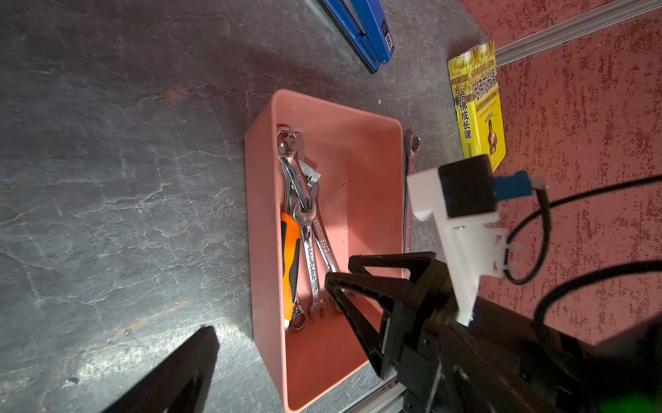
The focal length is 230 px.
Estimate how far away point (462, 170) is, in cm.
14.2
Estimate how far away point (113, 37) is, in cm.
17.3
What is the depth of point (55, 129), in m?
0.157
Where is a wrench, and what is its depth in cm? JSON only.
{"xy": [302, 215], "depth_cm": 25.3}
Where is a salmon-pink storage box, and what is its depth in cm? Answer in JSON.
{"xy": [352, 139], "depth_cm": 29.8}
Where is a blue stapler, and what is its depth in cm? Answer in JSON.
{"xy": [366, 33], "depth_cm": 30.4}
